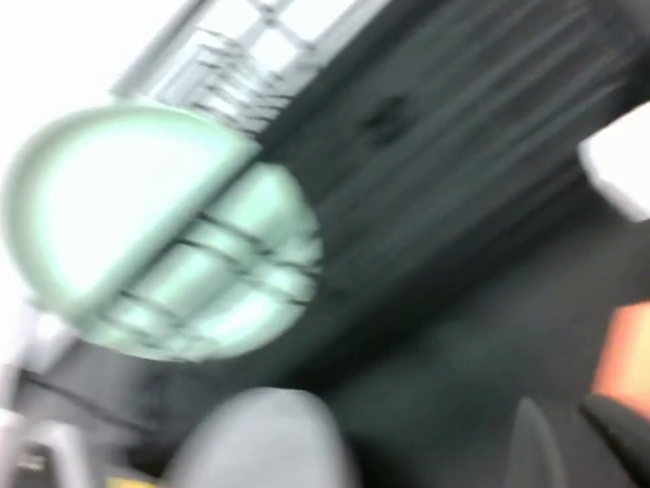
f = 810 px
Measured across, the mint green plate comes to 7.8 in.
